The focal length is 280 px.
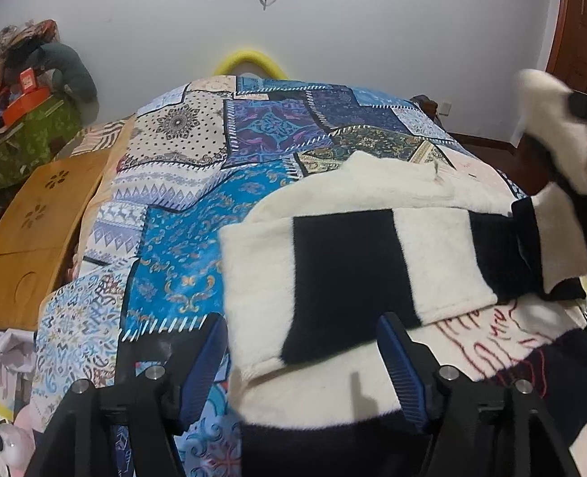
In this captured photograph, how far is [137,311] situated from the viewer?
0.25 m

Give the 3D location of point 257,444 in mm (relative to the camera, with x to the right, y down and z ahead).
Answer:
(-23, 127, 136)

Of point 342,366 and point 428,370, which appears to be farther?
point 342,366

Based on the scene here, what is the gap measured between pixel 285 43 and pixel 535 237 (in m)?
1.38

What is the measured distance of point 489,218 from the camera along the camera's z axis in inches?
11.11

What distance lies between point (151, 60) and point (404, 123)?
49.85 inches

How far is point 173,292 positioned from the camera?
24.6cm

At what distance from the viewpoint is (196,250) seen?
0.28 m

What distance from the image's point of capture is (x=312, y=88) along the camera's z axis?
2.156ft

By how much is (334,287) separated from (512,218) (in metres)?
0.28

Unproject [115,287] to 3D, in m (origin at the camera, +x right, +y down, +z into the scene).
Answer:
(-0.199, 0.053, 0.258)

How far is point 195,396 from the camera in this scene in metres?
0.07

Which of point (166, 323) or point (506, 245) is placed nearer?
point (166, 323)

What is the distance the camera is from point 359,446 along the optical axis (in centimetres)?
12.3

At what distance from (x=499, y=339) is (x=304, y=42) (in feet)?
4.80

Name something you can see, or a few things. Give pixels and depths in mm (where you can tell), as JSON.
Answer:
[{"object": "wooden lap table", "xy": [31, 236]}, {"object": "patchwork bedspread", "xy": [193, 226], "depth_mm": 366}]

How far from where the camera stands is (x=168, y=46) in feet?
3.37

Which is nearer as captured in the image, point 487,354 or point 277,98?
point 487,354
